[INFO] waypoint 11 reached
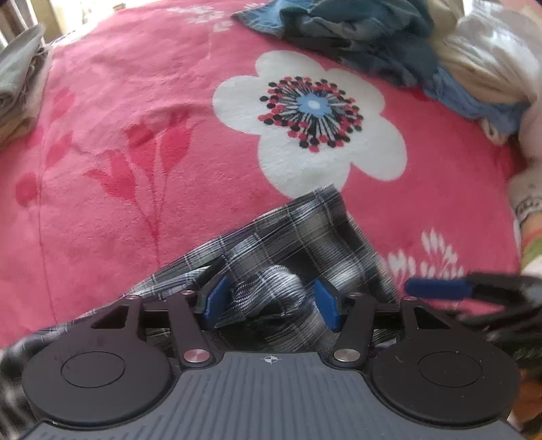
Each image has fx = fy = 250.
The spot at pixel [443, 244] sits 23 centimetres from the camera.
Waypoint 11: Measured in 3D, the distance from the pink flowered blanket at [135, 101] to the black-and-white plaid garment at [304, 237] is 26 centimetres.
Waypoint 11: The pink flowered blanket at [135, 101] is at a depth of 25 centimetres.
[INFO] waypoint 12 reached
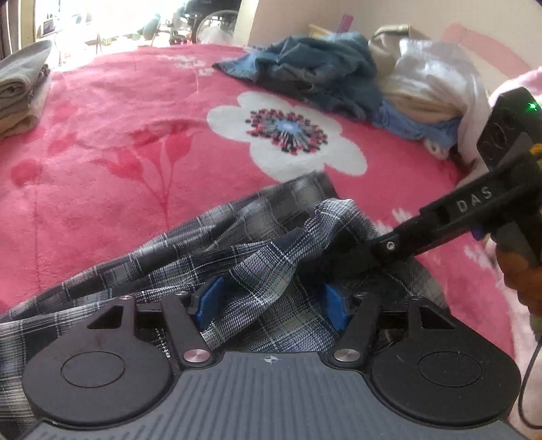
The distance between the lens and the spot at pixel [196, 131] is 30 centimetres.
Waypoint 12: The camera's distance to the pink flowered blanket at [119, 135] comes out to 26 centimetres.
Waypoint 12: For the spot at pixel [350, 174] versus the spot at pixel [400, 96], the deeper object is the spot at pixel [400, 96].
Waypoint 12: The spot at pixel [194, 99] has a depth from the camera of 35 centimetres.
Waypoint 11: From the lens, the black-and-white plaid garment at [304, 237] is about 21 centimetres away.
